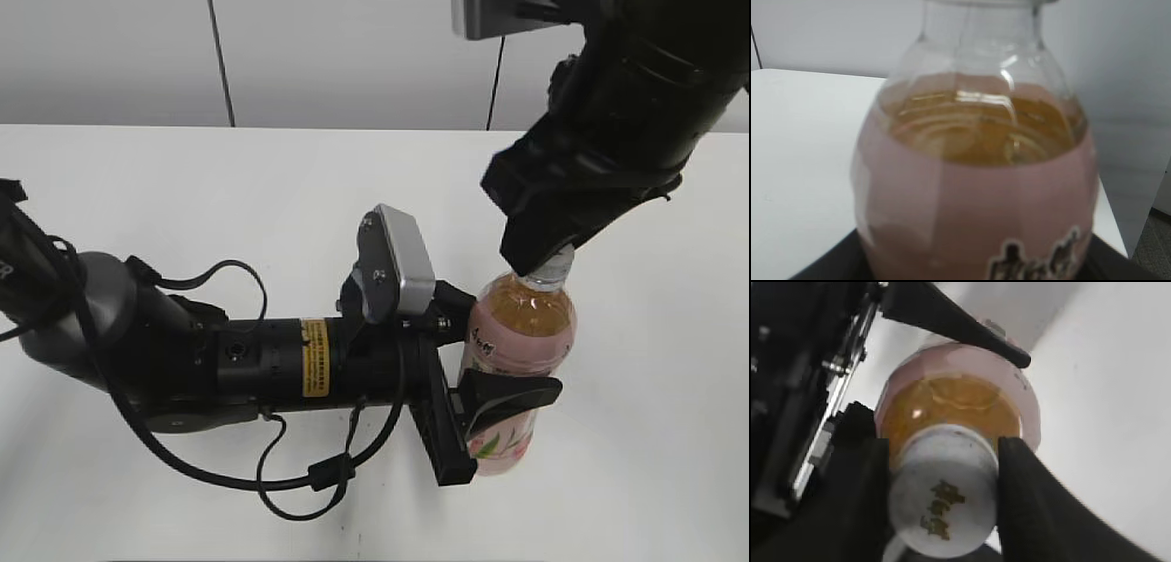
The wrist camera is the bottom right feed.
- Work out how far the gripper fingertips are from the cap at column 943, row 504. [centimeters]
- Something like 1.7 centimeters.
